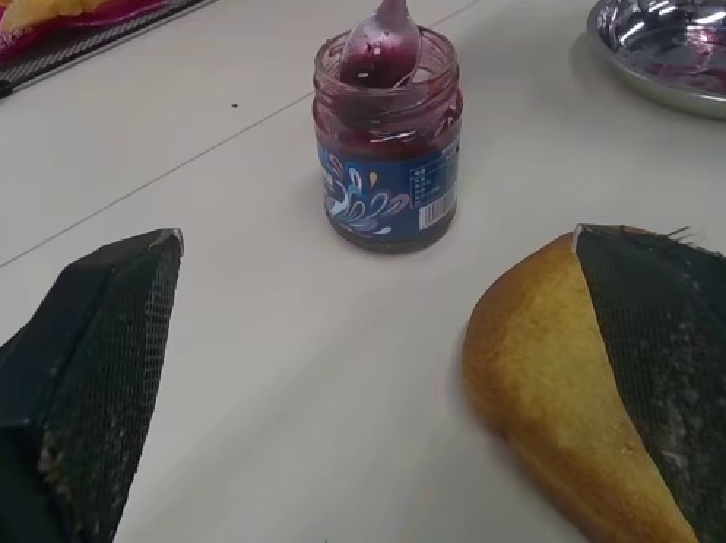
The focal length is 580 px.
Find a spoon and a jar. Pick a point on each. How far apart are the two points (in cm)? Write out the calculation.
Spoon: at (383, 45), depth ≈ 20.5 cm
Jar: at (386, 140), depth ≈ 19.9 cm
Offset across the image ≈ 3.4 cm
Depth offset = 20.5 - 19.9 = 0.6 cm
Distance = √(offset across the image² + depth offset²) = √(3.4² + 0.6²) = 3.5 cm
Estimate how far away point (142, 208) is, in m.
0.28
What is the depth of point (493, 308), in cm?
19.3
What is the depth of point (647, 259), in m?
0.08
